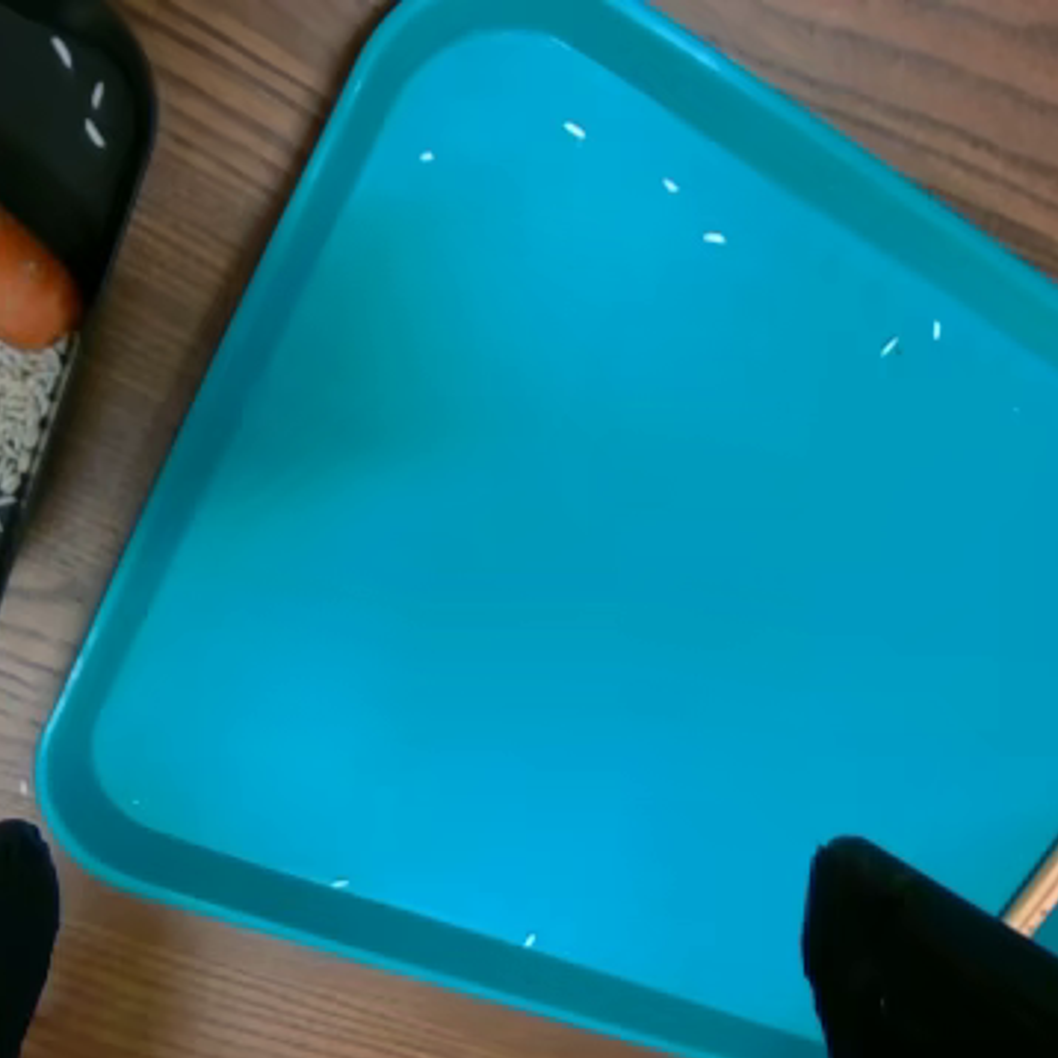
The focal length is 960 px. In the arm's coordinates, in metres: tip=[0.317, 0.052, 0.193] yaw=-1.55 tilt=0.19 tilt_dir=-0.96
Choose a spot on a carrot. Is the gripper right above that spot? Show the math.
Carrot: at (1, 282)
Where the gripper would land: (324, 415)
Offset right in the image: about -0.077 m
Offset up in the image: about 0.042 m
Image right, in the arm's axes = (cos(yaw), sin(yaw)) = (cos(-1.55), sin(-1.55)) = (0.021, -1.000)
Image up, in the arm's axes = (-sin(yaw), cos(yaw)) = (1.000, 0.021)
Move = offset right * image right + offset up * image up = -0.077 * (0.021, -1.000) + 0.042 * (1.000, 0.021) = (0.040, 0.078) m
Goal = tip + move = (0.317, 0.052) + (0.040, 0.078) = (0.357, 0.130) m
Length of the move = sqrt(0.040^2 + 0.078^2) = 0.088 m
Lined up (within 0.02 m)? 0.088 >= 0.02, so no
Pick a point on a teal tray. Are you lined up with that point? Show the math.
Teal tray: at (704, 545)
Where the gripper would land: (324, 415)
Offset right in the image: about 0.122 m
Offset up in the image: about -0.046 m
Image right, in the arm's axes = (cos(yaw), sin(yaw)) = (cos(-1.55), sin(-1.55)) = (0.021, -1.000)
Image up, in the arm's axes = (-sin(yaw), cos(yaw)) = (1.000, 0.021)
Move = offset right * image right + offset up * image up = 0.122 * (0.021, -1.000) + (-0.046) * (1.000, 0.021) = (-0.043, -0.123) m
Goal = tip + move = (0.317, 0.052) + (-0.043, -0.123) = (0.274, -0.071) m
Length of the move = sqrt((-0.043)^2 + (-0.123)^2) = 0.130 m
Lined up (within 0.02 m)? 0.130 >= 0.02, so no
